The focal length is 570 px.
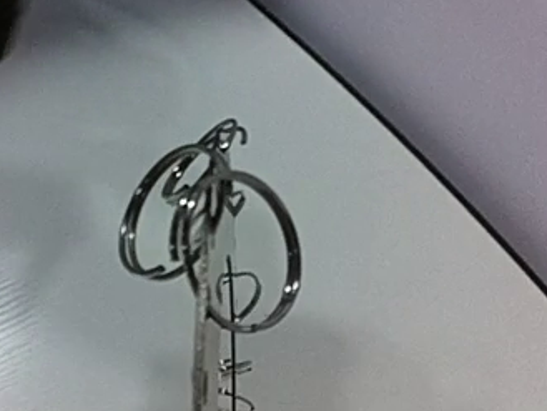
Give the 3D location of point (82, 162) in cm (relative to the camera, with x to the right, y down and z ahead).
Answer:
(-14.1, -3.1, 40.3)

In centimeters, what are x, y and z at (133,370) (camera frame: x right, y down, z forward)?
(-8.1, 9.8, 32.1)

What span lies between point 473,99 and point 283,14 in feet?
0.82

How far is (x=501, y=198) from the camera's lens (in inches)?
21.21

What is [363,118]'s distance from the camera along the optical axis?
0.57 m

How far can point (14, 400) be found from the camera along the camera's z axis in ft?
0.92

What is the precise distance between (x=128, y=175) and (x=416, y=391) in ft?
0.86

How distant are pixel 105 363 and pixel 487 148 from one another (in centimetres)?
40.2

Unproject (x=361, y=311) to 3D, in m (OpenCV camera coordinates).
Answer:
(0.065, 0.078, 0.410)

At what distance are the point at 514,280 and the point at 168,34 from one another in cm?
40.9

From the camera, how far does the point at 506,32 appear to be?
0.47 meters

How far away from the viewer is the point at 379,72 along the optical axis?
0.58 meters

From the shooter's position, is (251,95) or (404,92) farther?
(404,92)

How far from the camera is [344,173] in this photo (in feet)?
1.64

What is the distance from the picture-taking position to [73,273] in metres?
0.34

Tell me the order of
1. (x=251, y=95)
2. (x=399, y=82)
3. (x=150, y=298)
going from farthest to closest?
(x=399, y=82) > (x=251, y=95) > (x=150, y=298)

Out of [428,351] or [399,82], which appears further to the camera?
[399,82]

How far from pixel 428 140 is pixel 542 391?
276 mm

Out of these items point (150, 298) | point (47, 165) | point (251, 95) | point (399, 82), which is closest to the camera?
point (150, 298)

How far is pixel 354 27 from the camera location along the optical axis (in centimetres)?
58.5

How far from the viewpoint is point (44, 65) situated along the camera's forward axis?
1.477ft

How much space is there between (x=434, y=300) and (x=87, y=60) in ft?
1.18

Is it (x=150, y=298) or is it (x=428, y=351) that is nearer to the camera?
(x=150, y=298)
